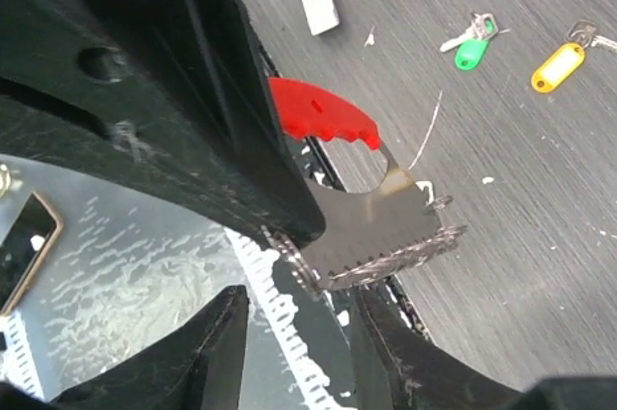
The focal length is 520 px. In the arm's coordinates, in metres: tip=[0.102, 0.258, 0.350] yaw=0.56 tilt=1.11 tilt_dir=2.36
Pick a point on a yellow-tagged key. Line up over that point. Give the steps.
Yellow-tagged key: at (568, 57)
Going straight down, the gripper lands at: (306, 295)
Offset right in the image: about 0.100 m
Offset up in the image: about 0.218 m
Image right, in the arm's axes = (cos(yaw), sin(yaw)) = (cos(0.56), sin(0.56)) = (0.847, 0.531)
Image up, in the arm's axes = (-sin(yaw), cos(yaw)) = (-0.531, 0.847)
Move = offset right * image right + offset up * image up = 0.100 * (0.847, 0.531) + 0.218 * (-0.531, 0.847) = (-0.031, 0.238) m
Target = tip + move = (0.102, 0.258) + (-0.031, 0.238) = (0.071, 0.496) m
Distance to move = sqrt((-0.031)^2 + 0.238^2) = 0.240 m
Lined up before moving (within 0.02 m)? 0.240 >= 0.02, so no
